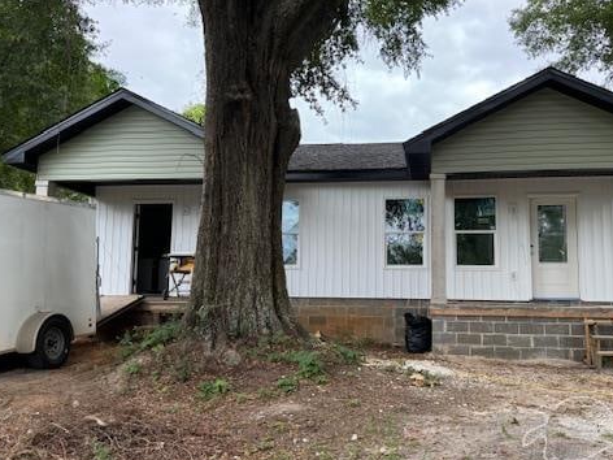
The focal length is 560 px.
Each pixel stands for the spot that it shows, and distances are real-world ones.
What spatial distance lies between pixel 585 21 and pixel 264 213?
13.0 m

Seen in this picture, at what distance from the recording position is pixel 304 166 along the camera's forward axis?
37.5ft

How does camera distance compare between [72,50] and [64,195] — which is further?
[64,195]

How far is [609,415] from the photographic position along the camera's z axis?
5.06m

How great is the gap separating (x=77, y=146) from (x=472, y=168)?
768 cm

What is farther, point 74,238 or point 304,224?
point 304,224

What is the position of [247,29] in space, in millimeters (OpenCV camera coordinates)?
(-715, -2449, 6879)

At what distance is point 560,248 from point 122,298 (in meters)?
8.56

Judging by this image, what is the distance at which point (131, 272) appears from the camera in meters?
12.5

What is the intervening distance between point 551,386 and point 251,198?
4271 millimetres

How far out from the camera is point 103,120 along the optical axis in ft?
37.7

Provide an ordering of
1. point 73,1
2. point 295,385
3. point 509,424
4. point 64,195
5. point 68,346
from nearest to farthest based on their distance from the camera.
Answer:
point 509,424 < point 295,385 < point 68,346 < point 73,1 < point 64,195

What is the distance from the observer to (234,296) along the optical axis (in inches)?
257

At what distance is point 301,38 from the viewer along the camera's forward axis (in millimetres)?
7546

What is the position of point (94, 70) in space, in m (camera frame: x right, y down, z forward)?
(-6.47, -4.87, 17.55)

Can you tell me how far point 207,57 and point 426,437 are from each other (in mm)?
5069

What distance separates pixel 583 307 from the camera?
346 inches

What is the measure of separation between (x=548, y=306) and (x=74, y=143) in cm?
941

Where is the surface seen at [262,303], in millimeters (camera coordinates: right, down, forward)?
(-502, 857, 6604)

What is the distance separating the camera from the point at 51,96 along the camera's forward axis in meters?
14.9

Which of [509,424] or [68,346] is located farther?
[68,346]

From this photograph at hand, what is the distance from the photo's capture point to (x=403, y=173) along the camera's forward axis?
35.5ft

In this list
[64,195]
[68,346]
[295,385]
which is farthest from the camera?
[64,195]
